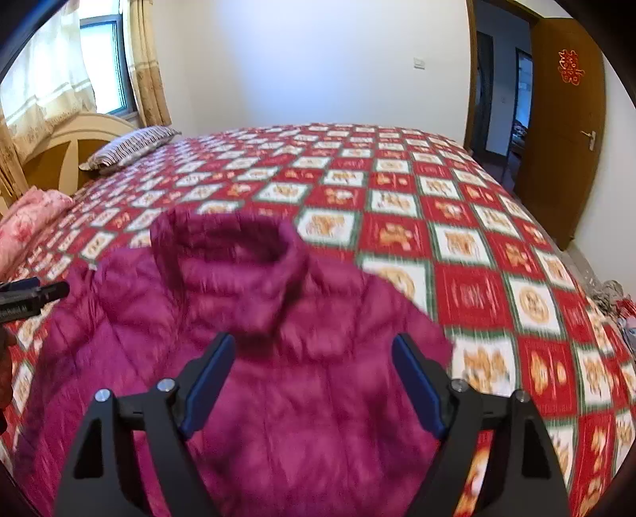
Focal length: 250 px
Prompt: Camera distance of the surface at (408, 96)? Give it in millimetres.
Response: 1429mm

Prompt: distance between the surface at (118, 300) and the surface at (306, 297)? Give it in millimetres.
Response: 221mm

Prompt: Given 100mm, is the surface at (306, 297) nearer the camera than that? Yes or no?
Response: no

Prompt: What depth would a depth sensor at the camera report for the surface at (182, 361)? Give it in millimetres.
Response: 179mm

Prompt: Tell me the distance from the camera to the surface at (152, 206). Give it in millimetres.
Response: 468mm

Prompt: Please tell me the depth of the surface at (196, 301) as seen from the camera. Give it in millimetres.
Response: 229mm

